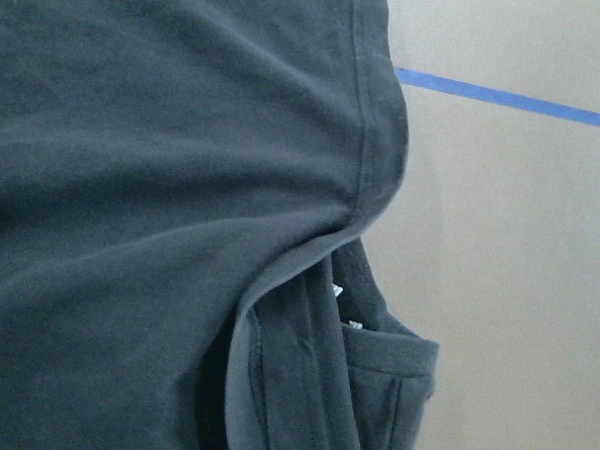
Would you say the spot at pixel x=149, y=255 lies more than 17 inches from where the camera is? (yes/no)
Answer:
No.
I want to know how far the spot at pixel x=258, y=88 is from the camera. [inches]
Answer:
8.2 inches.
please estimate depth for the spot at pixel x=93, y=185
[inches]
Answer:
6.9 inches.
How far is the spot at pixel x=90, y=299 from me, looking through this camera? [inches]
Answer:
6.5 inches.
Depth-wise, the spot at pixel x=330, y=369 or the spot at pixel x=578, y=298: which comes first?
Answer:
The spot at pixel x=330, y=369.
